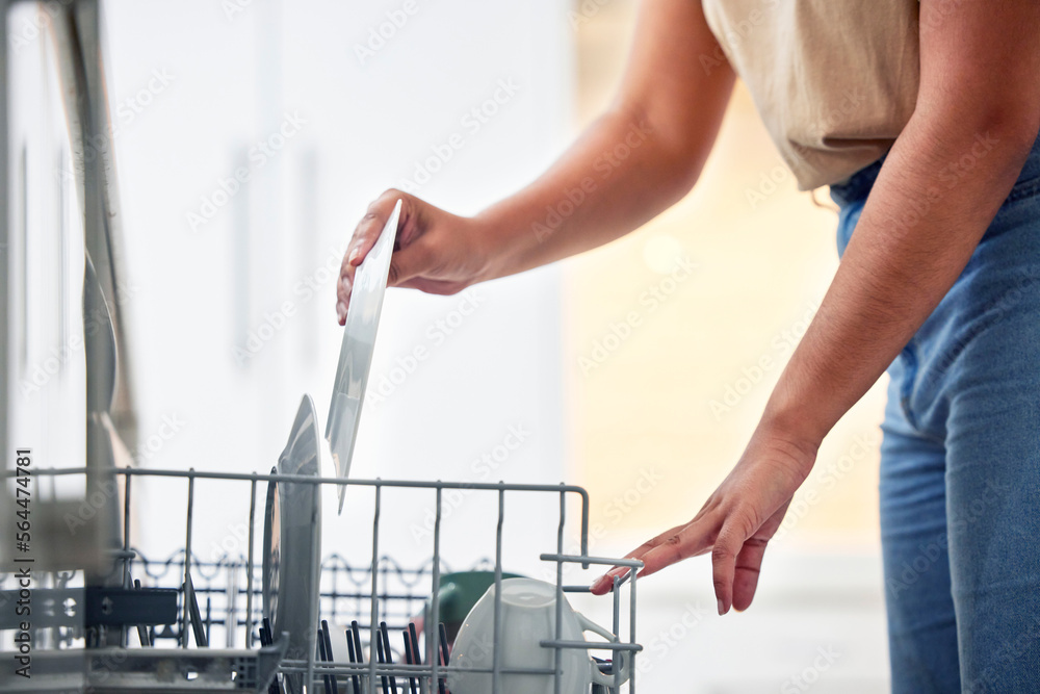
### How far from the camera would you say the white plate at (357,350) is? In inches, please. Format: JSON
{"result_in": 38.8}

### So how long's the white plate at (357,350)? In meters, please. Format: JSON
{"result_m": 0.250}

